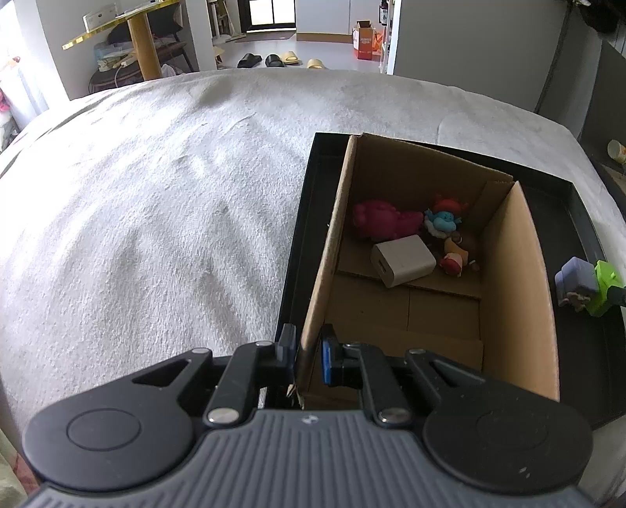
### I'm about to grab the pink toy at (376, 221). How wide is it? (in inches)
roughly 1.4 in

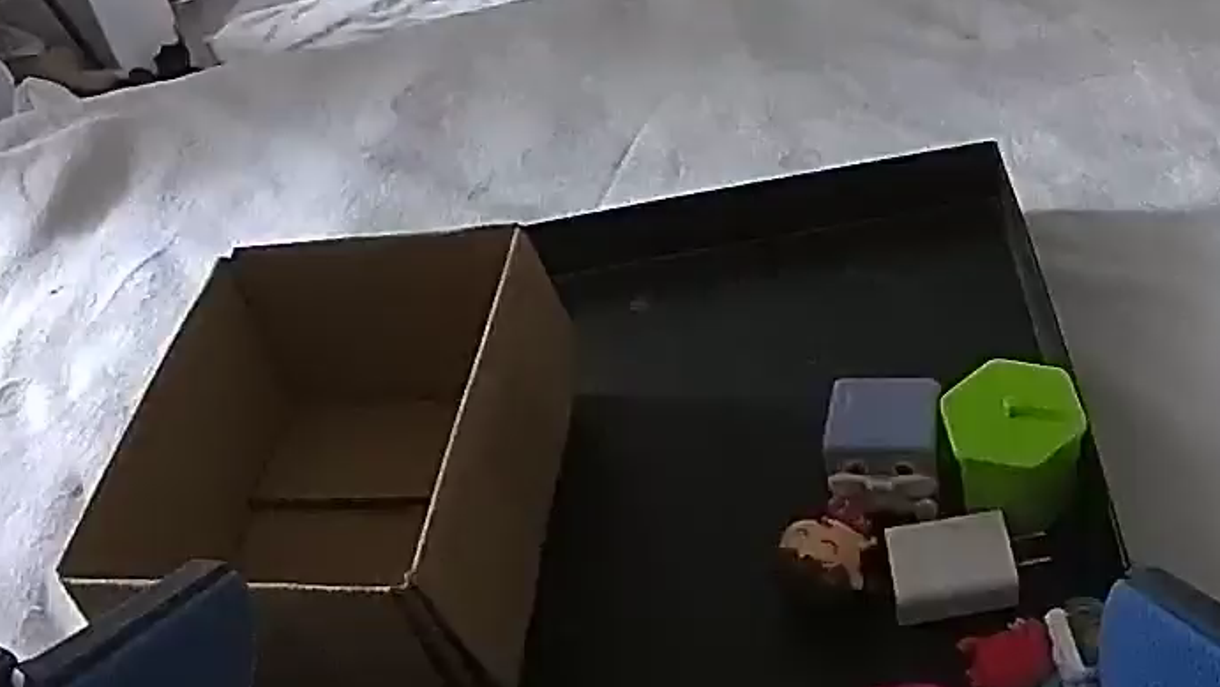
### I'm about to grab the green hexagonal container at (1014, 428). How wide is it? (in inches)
roughly 2.1 in

